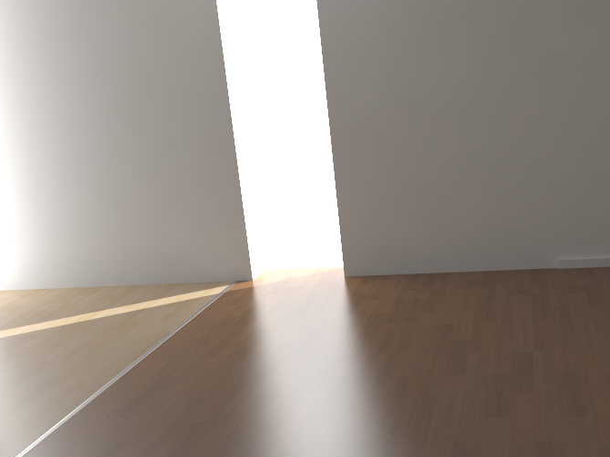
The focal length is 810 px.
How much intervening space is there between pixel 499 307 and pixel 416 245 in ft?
3.47

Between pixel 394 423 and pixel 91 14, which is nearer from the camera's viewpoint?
pixel 394 423

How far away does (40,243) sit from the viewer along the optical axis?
21.0 ft

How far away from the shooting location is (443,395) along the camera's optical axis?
3.56 m

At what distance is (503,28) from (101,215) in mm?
3231

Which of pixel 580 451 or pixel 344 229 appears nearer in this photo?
pixel 580 451

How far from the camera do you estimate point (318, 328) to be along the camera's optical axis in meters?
4.72

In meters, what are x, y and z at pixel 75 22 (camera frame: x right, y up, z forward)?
(-1.64, 1.47, 5.95)

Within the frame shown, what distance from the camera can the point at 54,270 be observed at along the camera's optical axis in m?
6.44

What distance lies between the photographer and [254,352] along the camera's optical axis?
442 centimetres

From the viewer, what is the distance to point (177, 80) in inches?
230

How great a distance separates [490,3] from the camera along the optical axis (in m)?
5.19

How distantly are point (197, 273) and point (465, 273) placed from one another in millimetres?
2005

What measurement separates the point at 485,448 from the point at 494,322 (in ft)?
4.94

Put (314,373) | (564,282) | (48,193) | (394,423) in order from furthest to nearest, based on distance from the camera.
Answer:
(48,193) > (564,282) > (314,373) > (394,423)

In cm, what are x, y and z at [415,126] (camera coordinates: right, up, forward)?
(75, 69, 548)

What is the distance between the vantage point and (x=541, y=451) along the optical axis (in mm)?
2955

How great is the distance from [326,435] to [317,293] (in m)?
2.21

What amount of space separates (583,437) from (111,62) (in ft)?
14.1

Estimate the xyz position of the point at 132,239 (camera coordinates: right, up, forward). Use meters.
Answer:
(-1.31, -0.09, 6.20)

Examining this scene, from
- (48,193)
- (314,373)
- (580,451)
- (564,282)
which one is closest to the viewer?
(580,451)

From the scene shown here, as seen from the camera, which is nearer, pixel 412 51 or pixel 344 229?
pixel 412 51

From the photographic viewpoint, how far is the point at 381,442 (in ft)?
10.4
